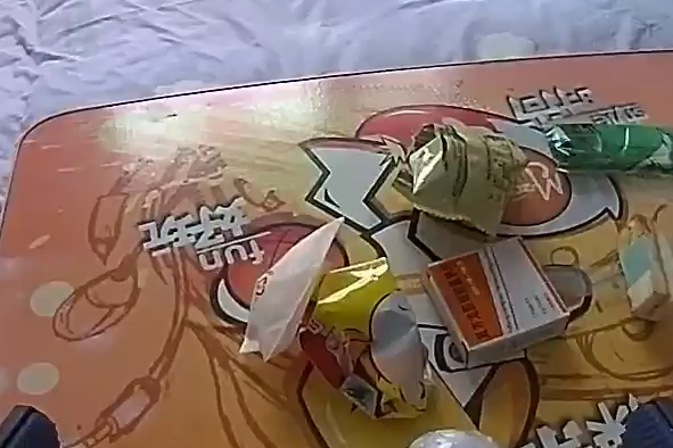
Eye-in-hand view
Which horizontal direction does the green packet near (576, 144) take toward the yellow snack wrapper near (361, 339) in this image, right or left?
left
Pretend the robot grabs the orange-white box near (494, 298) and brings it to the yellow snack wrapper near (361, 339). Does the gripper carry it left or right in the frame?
left
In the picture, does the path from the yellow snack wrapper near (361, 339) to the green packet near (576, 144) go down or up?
up
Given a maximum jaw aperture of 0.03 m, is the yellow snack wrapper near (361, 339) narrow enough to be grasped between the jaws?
no
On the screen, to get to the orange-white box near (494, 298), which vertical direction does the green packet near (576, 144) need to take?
down
